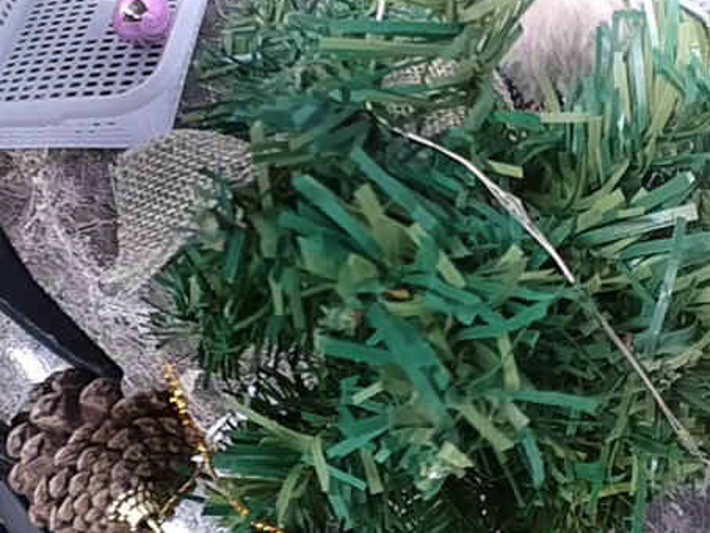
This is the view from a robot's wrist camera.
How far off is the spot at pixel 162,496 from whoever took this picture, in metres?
Around 0.098 metres

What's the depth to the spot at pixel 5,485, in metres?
Around 0.275 metres

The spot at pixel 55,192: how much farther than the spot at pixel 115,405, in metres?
Around 0.249 metres

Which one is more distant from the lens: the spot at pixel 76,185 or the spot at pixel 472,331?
The spot at pixel 76,185

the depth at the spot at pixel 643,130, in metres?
Around 0.086 metres

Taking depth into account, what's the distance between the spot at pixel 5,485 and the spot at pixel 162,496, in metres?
Around 0.272 metres

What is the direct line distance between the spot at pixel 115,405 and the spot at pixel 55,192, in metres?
Around 0.313 metres

